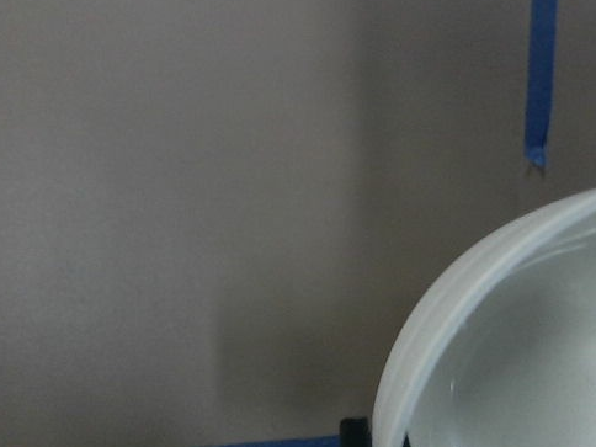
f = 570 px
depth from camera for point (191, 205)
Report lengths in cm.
17.8 cm
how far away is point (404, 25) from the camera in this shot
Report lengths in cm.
18.5 cm
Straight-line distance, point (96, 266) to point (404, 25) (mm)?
122 mm
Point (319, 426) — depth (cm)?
18.8 cm
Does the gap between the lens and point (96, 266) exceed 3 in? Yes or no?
Yes
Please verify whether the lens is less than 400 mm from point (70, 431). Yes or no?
Yes
